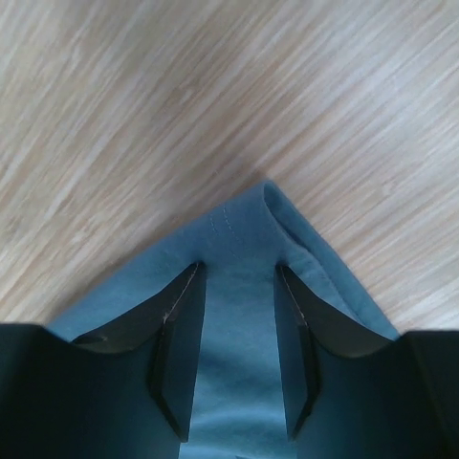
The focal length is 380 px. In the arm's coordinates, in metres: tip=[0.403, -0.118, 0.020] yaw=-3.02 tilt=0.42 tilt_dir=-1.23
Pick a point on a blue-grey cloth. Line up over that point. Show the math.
Blue-grey cloth: pixel (256, 231)
Spot straight below the gripper: (237, 271)
Offset right in the image ≈ 0.007 m
Offset up in the image ≈ 0.018 m
Image right, in the arm's axes = (cos(yaw), sin(yaw)) = (cos(-3.02), sin(-3.02)) = (-0.993, -0.121)
Image up, in the arm's axes = (-sin(yaw), cos(yaw)) = (0.121, -0.993)
Move = offset right × image right + offset up × image up = 0.007 × (-0.993, -0.121) + 0.018 × (0.121, -0.993) = (-0.005, -0.019) m
New position = tip + move = (0.403, -0.118) + (-0.005, -0.019) = (0.398, -0.137) m
Length of the move = √((-0.005)² + (-0.019)²) = 0.01965 m
Lined up before moving (within 0.02 m)? 0.01965 < 0.02, so yes
